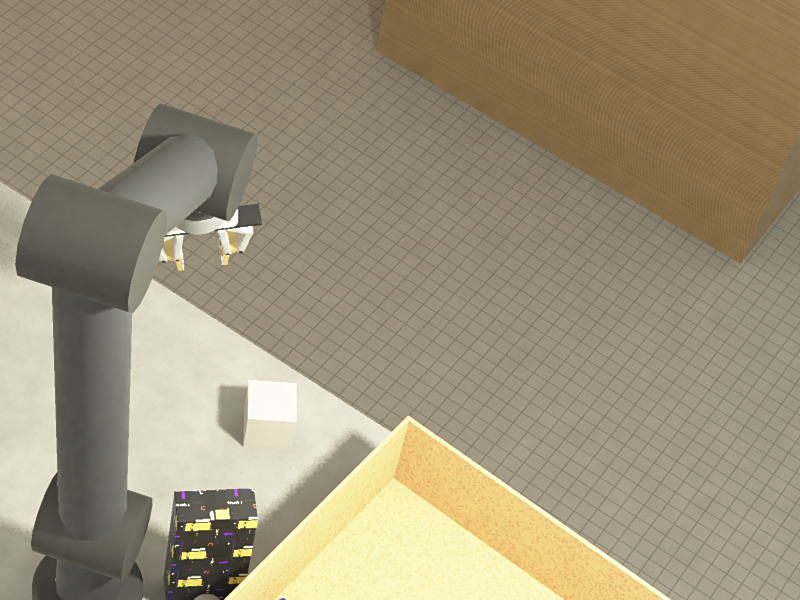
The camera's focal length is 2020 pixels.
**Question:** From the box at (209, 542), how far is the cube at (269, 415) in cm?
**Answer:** 25 cm

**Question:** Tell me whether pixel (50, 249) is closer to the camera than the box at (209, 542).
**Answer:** yes

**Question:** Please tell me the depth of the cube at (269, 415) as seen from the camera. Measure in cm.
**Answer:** 238 cm

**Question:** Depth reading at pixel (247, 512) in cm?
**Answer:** 215 cm

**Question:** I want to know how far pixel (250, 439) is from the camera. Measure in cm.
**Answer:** 240 cm

